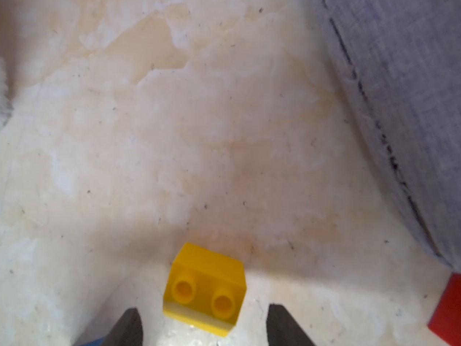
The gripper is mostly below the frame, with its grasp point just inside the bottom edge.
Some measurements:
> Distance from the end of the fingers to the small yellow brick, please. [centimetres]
1.3
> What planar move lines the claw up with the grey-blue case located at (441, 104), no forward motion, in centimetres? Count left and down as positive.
(-8.1, -7.4)
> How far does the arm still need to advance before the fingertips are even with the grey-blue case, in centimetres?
2.5
